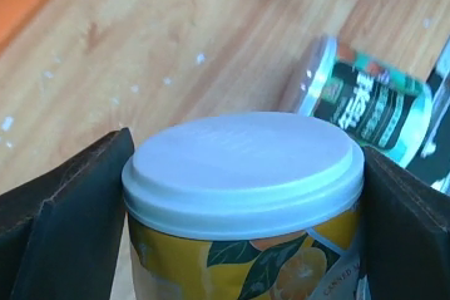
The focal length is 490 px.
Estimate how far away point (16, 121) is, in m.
0.30
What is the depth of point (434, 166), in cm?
32.3
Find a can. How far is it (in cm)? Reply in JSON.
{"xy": [243, 200], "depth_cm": 10.5}
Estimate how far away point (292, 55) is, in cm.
33.3
